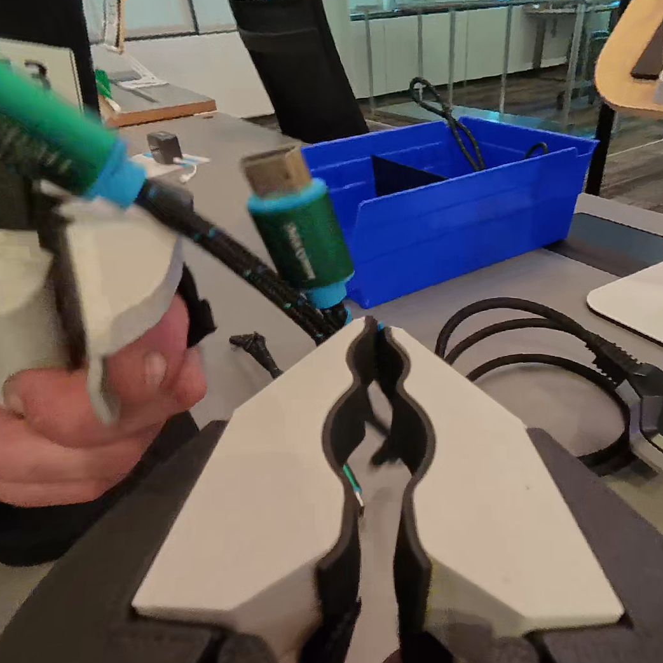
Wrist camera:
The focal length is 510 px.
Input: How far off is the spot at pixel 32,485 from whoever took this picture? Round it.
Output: approximately 17cm
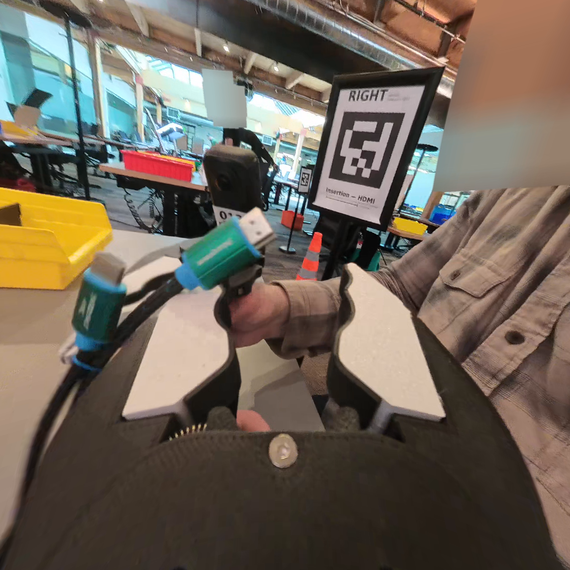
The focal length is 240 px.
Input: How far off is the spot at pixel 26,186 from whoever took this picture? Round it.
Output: approximately 252cm
